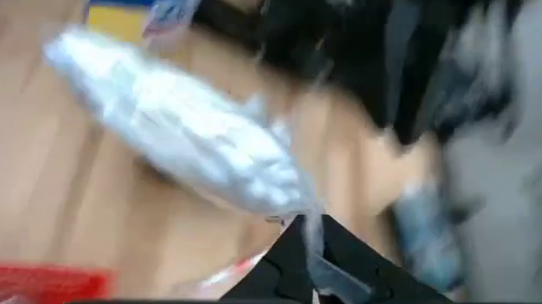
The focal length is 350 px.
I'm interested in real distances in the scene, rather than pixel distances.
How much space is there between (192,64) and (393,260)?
1.362ft

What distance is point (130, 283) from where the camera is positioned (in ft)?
1.129

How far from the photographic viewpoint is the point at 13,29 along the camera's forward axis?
38.9 centimetres

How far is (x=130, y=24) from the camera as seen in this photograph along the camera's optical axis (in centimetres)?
35.2

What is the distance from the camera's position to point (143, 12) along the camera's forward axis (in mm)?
341

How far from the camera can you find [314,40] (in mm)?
539

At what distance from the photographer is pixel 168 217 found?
0.391m

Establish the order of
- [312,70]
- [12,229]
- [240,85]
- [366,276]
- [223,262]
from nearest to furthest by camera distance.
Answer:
[366,276] < [12,229] < [223,262] < [240,85] < [312,70]

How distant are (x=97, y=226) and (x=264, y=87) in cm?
31.0

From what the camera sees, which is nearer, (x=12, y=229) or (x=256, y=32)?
(x=12, y=229)

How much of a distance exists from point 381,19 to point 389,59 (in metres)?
0.025

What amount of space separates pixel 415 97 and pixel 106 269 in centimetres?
31.5

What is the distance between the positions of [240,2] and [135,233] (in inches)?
15.64

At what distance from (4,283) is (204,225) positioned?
19.0 centimetres

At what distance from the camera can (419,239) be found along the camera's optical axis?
20.27 inches

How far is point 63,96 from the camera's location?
38.7 cm

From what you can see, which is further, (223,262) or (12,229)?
(223,262)

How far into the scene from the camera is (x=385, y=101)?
0.181 m

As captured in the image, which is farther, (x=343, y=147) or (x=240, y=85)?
(x=343, y=147)

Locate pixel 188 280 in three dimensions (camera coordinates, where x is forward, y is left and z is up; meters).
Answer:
(0.374, 0.088, -0.138)

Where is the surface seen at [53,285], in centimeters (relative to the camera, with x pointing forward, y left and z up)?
(28.4, 17.6, -10.8)

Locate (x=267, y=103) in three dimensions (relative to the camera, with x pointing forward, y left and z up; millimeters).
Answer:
(540, 4, 73)

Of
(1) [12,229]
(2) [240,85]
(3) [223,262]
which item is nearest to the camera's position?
(1) [12,229]
